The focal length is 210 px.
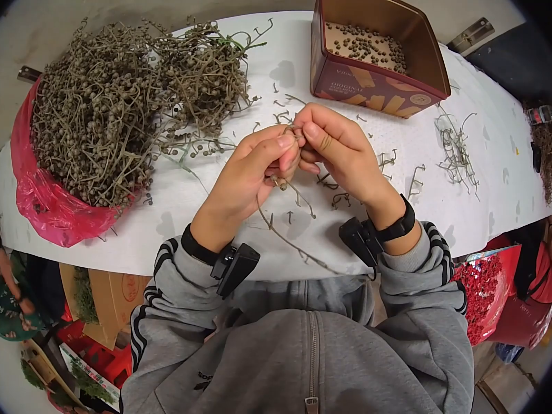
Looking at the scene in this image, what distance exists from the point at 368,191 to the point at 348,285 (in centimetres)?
27.9

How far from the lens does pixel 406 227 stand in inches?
8.74

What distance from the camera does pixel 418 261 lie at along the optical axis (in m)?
0.237

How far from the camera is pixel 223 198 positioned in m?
0.204

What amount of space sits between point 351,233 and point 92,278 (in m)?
0.903

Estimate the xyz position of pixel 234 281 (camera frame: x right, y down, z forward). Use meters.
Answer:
(-0.050, 0.090, 0.244)

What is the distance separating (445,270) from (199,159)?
403 millimetres

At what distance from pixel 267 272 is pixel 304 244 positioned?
0.076 m

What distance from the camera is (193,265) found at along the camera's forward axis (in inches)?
9.74

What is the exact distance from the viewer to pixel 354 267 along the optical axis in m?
0.329

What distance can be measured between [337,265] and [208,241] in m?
0.206

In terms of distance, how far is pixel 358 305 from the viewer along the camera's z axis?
1.295 ft

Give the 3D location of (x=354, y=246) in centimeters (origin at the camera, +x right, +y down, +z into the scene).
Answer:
(10.0, 4.9, 25.3)

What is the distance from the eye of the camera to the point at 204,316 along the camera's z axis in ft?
0.875

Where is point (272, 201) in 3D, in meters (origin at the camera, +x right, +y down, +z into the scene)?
(-0.006, -0.008, 0.320)

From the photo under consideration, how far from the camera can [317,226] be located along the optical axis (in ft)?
1.045

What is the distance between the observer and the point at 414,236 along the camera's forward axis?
23.3cm

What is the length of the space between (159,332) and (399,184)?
0.420 metres
